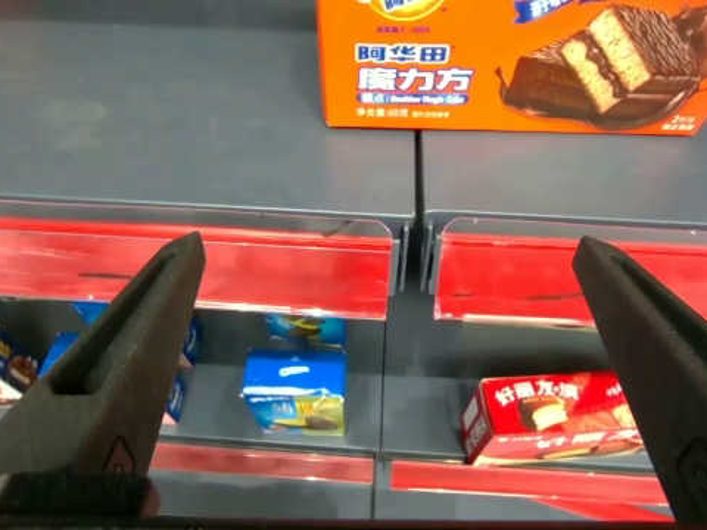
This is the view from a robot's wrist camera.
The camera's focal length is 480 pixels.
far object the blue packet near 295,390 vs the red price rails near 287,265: The blue packet.
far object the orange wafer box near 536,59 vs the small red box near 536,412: The small red box.
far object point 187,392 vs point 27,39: Point 187,392.
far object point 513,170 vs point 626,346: Point 513,170.
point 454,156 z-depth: 8.9 in.
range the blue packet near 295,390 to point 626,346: 15.5 in.
